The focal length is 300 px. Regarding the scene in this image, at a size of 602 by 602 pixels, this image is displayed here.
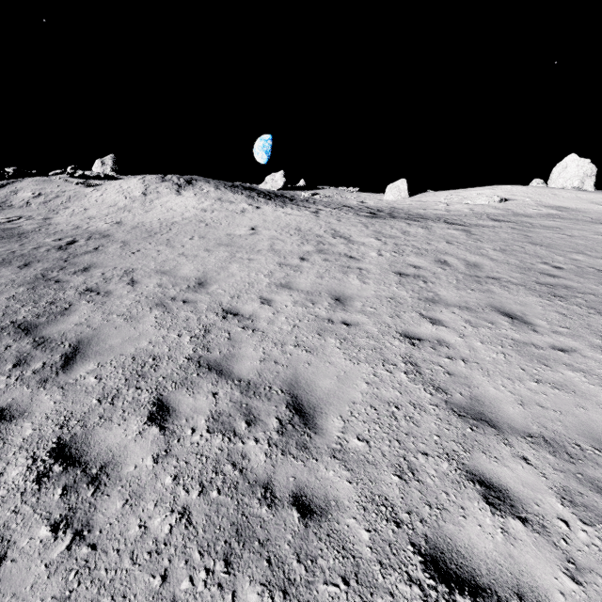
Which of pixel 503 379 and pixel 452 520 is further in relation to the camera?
pixel 503 379

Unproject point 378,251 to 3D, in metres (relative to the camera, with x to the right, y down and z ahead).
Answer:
(3.25, -2.07, 12.61)

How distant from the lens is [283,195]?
33.9 m

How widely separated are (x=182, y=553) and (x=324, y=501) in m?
1.39

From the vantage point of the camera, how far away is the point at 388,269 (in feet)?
34.2

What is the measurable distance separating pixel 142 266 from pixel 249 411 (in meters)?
8.10

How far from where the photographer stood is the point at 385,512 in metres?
3.04

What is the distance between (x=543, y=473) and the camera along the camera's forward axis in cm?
345

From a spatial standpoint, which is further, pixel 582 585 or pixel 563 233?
pixel 563 233

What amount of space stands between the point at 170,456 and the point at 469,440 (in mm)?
3712

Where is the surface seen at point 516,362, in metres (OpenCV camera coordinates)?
(3.92, 1.12, 5.46)

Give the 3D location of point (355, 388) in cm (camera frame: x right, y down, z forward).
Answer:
(85, 139, 476)

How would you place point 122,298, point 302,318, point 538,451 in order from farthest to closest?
1. point 122,298
2. point 302,318
3. point 538,451

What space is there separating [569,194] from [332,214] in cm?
2062

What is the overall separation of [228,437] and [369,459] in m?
1.76

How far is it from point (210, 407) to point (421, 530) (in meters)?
2.90

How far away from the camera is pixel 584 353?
5.73 metres

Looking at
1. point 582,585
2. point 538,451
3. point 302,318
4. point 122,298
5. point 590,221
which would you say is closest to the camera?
point 582,585

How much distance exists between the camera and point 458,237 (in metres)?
14.9

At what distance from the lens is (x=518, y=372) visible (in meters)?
5.19

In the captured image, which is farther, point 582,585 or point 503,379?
point 503,379

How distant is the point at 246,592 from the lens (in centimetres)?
242

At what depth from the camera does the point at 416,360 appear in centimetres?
550
